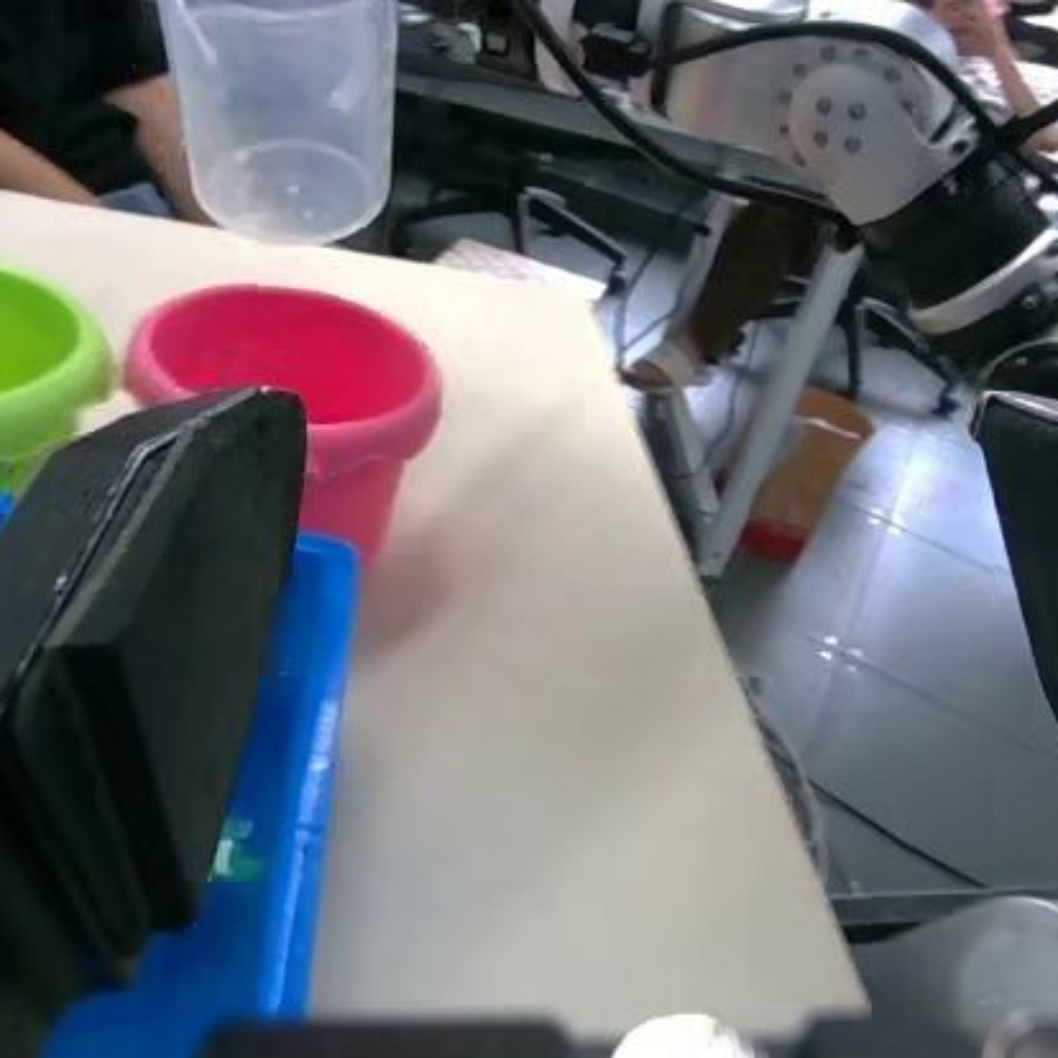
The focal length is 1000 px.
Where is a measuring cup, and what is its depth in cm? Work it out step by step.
Location: (320, 31)
Edges: (172, 67), (394, 67)
Size in pixels = 394 - 172 = 222 px
True size ≈ 8.2 cm
Depth = focal length * true size / size in pixels = 1000 * 8.2 / 222 = 36.9 cm
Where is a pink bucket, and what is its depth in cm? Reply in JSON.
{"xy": [361, 371], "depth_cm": 40.7}
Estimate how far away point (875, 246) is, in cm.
39.1
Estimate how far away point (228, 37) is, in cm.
34.3
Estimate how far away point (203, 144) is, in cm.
38.1
